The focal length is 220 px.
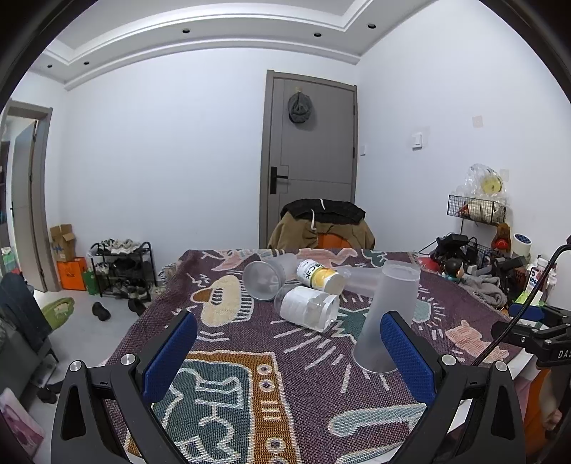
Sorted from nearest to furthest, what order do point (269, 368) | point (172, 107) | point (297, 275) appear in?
1. point (269, 368)
2. point (297, 275)
3. point (172, 107)

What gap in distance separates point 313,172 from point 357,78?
113.6 centimetres

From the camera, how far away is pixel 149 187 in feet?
5.28

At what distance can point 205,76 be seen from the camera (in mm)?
1410

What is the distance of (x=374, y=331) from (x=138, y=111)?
7.497ft

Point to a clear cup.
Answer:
(262,280)

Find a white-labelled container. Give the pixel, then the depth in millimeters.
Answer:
(309, 309), 345 millimeters

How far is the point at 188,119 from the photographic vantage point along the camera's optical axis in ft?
4.96

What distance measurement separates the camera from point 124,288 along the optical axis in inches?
61.68

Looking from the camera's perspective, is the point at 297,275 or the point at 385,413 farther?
the point at 297,275

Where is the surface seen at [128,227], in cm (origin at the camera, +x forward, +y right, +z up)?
(165.5, -147.9, 18.8)

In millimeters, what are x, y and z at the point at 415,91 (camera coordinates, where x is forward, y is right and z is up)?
(963, 830, 1013)

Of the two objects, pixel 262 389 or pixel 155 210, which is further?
pixel 155 210

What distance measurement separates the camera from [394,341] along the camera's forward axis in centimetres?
9.0

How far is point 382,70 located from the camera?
122.4 centimetres

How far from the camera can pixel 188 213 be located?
5.756 ft

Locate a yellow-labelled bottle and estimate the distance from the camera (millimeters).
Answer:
(319,277), 468 millimeters

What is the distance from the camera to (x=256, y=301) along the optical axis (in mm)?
454

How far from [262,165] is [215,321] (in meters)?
1.62

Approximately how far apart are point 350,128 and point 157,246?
209.5 centimetres
